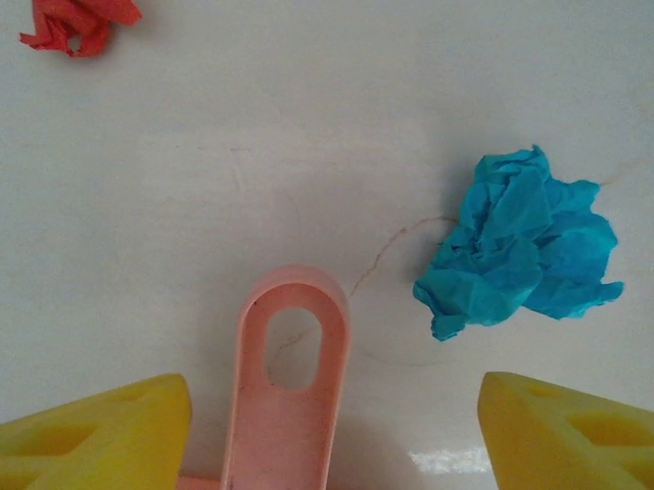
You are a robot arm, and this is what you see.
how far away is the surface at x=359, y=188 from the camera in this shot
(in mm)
Roughly 126 millimetres.
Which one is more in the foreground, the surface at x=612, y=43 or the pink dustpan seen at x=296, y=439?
The pink dustpan seen at x=296, y=439, it seems.
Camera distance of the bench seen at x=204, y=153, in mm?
Roughly 125 millimetres.
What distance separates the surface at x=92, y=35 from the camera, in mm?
It's roughly 114 millimetres from the lens.
